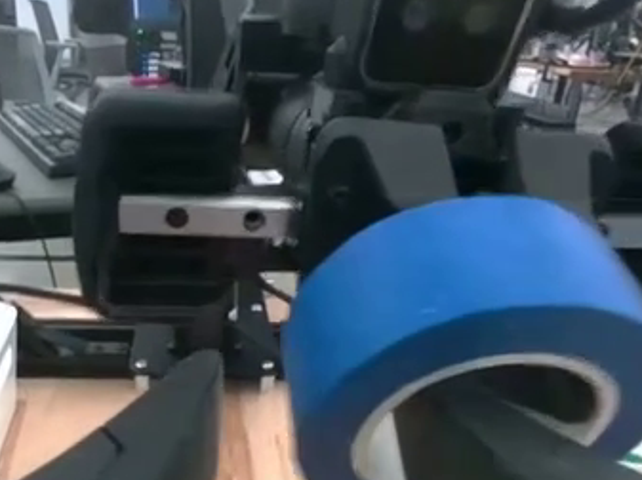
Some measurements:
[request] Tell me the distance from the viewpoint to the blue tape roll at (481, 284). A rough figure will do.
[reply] 8 cm
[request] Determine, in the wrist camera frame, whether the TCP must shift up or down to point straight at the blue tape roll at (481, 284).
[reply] Up
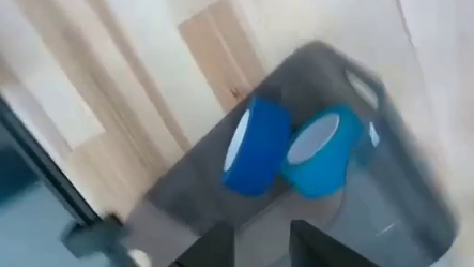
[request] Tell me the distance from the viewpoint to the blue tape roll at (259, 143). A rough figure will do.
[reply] 21 cm
